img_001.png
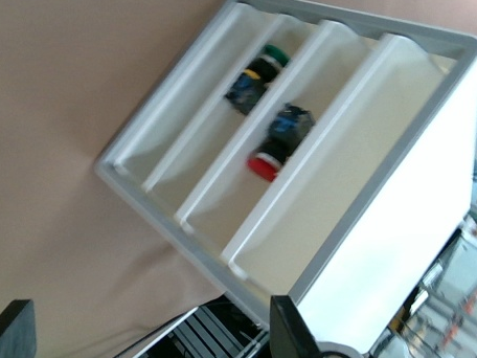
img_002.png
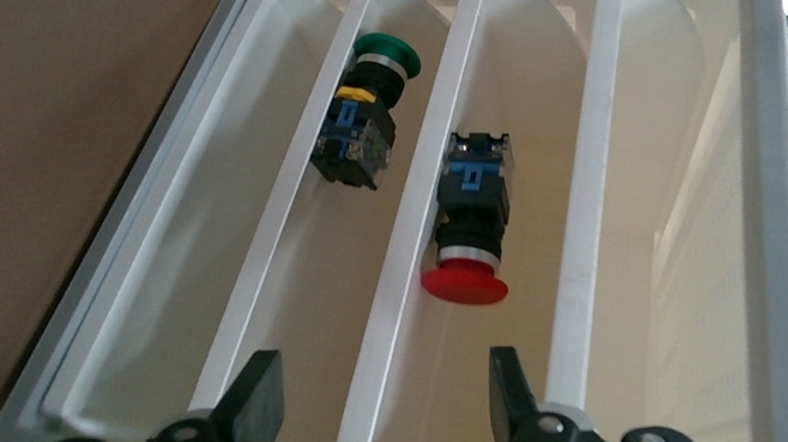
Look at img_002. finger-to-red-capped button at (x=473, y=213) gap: 10.3cm
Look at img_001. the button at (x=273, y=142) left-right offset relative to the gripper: right: 10.5cm
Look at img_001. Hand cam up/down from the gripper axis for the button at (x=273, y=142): up
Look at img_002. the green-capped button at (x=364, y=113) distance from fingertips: 14.3cm
